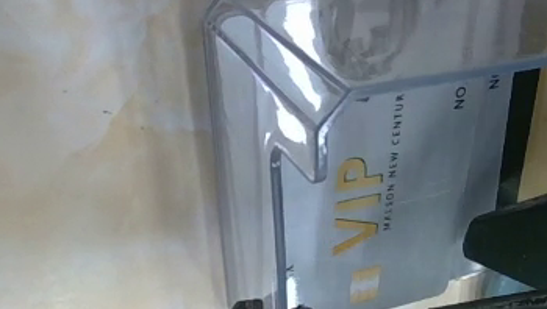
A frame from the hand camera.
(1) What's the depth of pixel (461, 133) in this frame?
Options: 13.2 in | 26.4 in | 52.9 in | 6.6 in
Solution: 6.6 in
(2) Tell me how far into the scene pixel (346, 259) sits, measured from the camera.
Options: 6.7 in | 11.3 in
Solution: 6.7 in
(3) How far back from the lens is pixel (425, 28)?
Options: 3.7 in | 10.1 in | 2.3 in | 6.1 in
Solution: 6.1 in
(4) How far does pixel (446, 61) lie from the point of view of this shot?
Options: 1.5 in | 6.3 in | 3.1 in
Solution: 6.3 in
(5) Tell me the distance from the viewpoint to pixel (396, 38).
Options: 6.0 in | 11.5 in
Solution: 6.0 in
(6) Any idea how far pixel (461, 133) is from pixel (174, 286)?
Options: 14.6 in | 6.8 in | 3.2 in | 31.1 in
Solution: 3.2 in
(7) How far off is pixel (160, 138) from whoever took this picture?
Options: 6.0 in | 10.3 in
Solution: 6.0 in
